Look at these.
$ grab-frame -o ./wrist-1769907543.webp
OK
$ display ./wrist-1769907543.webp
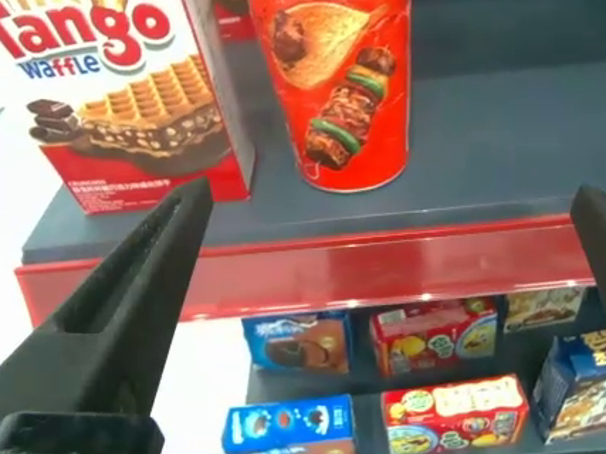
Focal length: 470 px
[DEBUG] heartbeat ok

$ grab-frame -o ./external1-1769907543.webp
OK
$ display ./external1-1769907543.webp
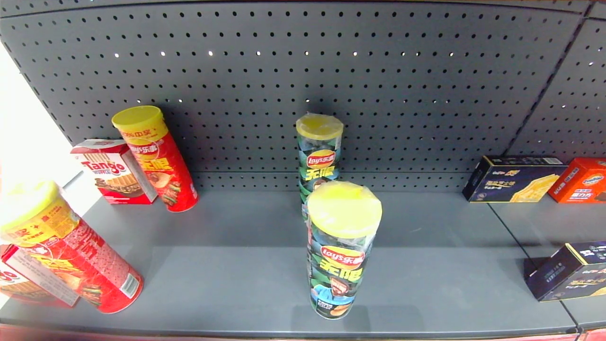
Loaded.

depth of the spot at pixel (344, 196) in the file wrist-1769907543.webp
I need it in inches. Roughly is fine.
10 in
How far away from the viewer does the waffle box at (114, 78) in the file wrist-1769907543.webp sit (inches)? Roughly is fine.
8 in
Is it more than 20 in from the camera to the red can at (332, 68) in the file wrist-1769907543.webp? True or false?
false
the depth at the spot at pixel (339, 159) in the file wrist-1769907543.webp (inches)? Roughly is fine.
9 in
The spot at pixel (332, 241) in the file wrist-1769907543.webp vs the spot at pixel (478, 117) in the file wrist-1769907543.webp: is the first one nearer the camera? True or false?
true
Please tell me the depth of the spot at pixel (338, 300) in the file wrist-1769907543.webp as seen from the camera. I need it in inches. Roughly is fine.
9 in
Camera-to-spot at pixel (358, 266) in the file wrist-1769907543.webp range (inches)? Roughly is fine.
9 in
